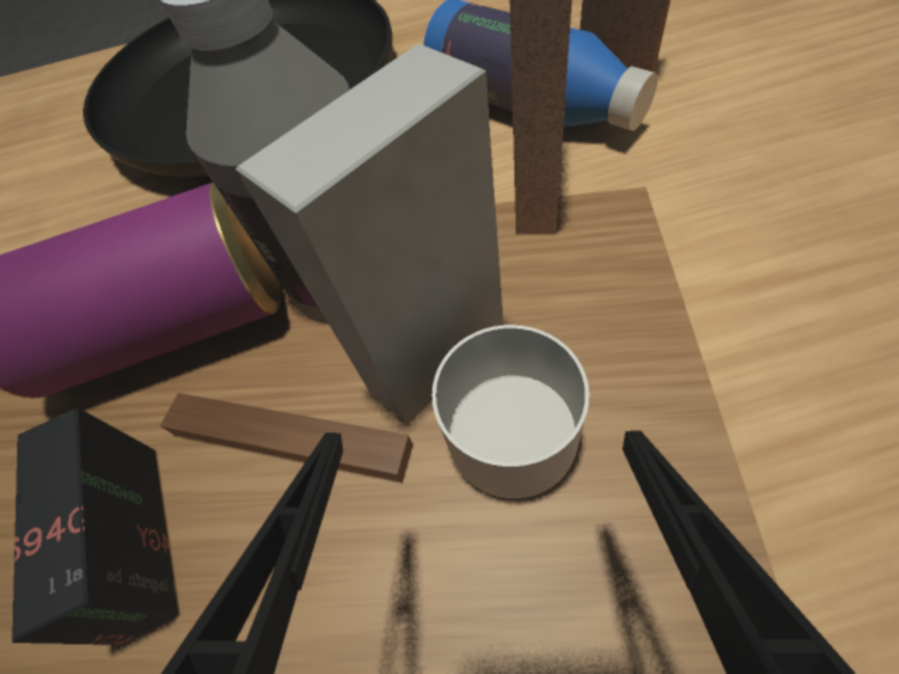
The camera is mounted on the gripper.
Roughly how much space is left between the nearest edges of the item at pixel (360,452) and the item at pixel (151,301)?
Approx. 2cm

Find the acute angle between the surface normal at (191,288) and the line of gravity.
Approx. 62°

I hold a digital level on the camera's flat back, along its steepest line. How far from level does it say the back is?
Approx. 33°

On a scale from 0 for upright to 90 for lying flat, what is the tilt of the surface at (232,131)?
Approx. 33°

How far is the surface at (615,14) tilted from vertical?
Approx. 0°

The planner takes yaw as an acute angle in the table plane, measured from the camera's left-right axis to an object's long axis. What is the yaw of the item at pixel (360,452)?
Approx. 13°

